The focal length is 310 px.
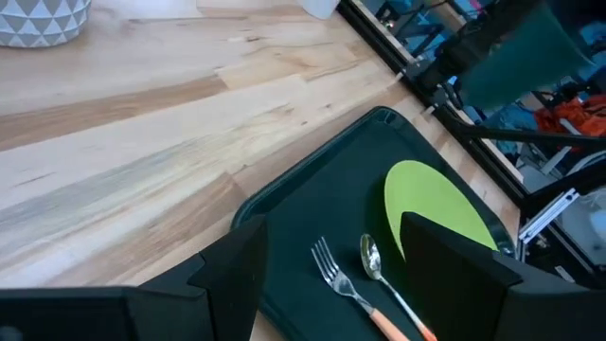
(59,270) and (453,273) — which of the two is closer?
(453,273)

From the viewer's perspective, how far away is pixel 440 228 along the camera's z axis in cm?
9.0

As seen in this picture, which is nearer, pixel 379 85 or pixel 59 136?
pixel 59 136

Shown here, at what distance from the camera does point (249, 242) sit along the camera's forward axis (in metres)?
0.08

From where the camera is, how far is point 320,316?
288mm

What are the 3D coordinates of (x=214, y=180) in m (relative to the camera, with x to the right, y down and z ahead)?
(-0.092, 0.007, 0.307)

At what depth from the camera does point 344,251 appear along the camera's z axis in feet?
1.14

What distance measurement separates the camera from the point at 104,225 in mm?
234

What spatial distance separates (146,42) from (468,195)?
568 millimetres

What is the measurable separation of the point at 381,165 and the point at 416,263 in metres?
0.40

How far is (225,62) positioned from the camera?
1.365ft

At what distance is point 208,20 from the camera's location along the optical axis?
1.470 ft

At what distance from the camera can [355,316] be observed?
30.8 cm

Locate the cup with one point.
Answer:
(517,57)

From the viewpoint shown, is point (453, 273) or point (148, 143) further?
point (148, 143)

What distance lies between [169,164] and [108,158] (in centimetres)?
5.0

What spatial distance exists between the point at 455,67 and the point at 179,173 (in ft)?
2.08

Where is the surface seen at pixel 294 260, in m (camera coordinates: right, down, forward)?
(-0.012, 0.087, 0.305)
